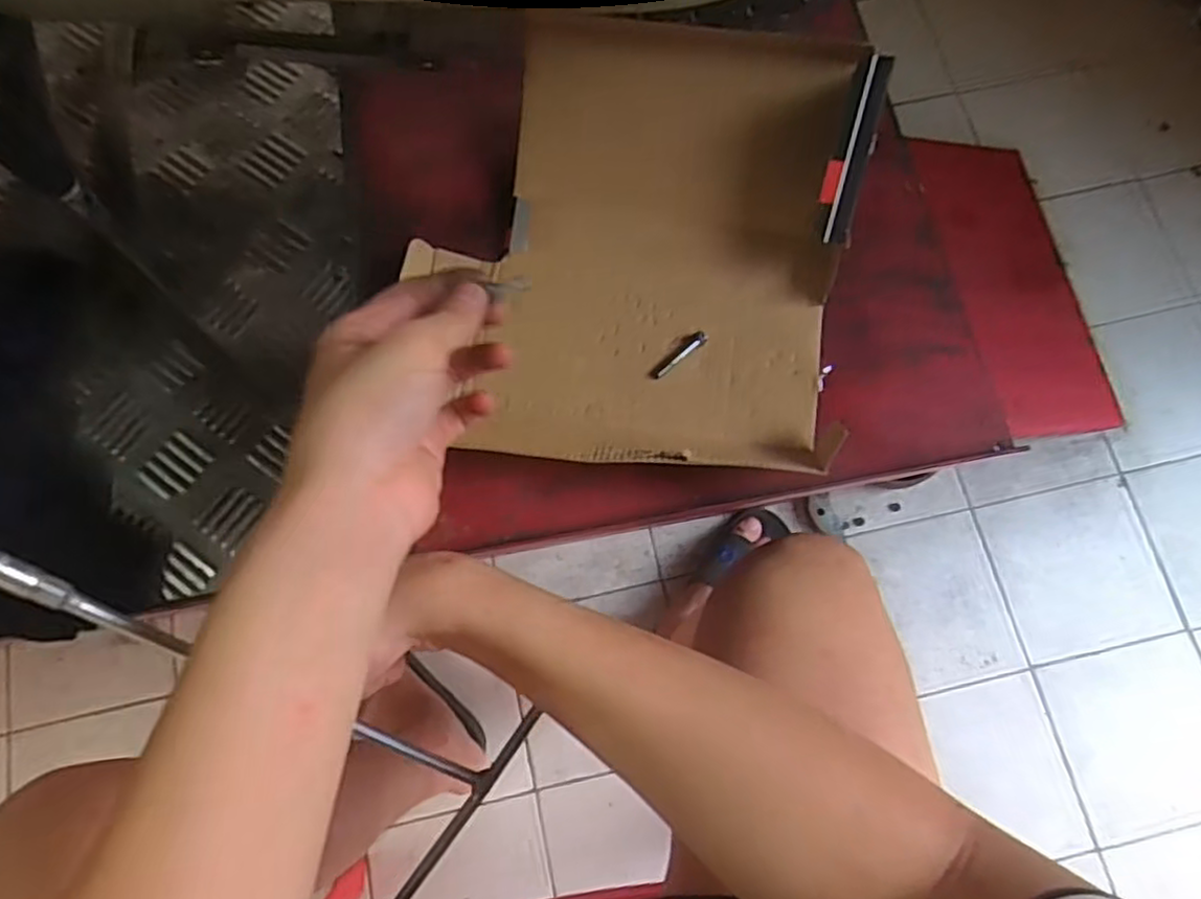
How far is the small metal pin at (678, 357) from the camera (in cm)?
46.6
